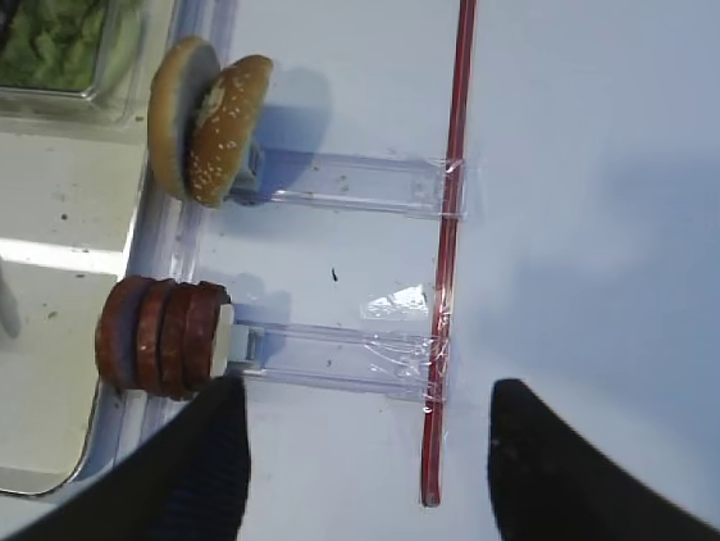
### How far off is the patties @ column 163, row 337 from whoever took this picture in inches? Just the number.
13.0

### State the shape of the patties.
Round, flat discs

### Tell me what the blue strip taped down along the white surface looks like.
The strip is red, not blue; it is long, thin and straight.

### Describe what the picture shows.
Seen from above, a sesame-topped bun and a row of reddish-brown patties stand on edge in clear plastic holders on a white surface, with a red strip to their right, part of a tray and a container of green leafy food to the left, and two dark gripper fingers at the bottom.

